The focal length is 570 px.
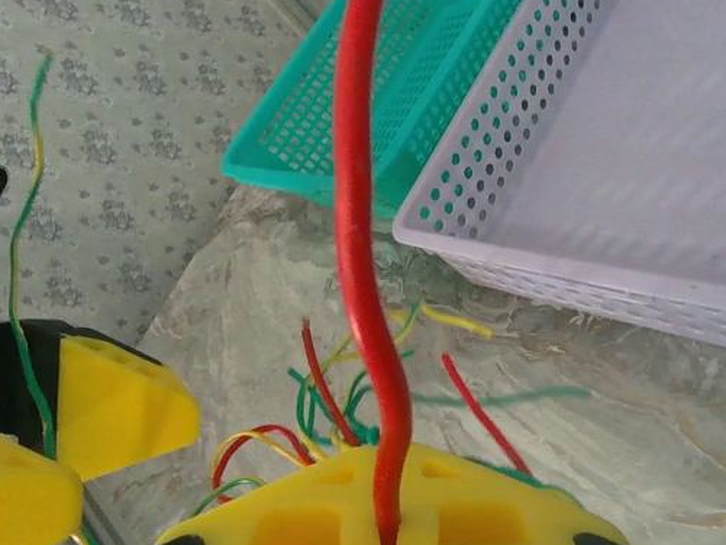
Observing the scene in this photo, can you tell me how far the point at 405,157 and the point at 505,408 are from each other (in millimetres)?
171

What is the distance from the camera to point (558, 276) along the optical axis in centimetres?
26.1

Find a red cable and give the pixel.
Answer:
(364,197)

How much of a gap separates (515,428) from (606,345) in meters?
0.070

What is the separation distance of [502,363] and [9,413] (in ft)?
0.851

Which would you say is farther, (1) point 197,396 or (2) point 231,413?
(1) point 197,396

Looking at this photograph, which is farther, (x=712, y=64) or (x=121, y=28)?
(x=121, y=28)

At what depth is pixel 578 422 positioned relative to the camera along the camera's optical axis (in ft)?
0.993

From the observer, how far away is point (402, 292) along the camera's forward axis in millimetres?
449

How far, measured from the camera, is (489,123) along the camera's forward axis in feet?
1.278

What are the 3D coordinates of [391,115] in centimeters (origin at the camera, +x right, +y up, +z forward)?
(3.1, 16.7, 59.7)

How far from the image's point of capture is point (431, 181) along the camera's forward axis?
367mm

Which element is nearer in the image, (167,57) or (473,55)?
(473,55)

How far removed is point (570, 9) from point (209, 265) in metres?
0.488

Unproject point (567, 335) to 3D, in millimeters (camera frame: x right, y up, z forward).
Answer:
(122, -38, 334)

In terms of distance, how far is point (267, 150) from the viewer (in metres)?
0.572

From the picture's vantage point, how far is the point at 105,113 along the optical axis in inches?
28.37

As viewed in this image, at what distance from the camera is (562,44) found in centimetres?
42.3
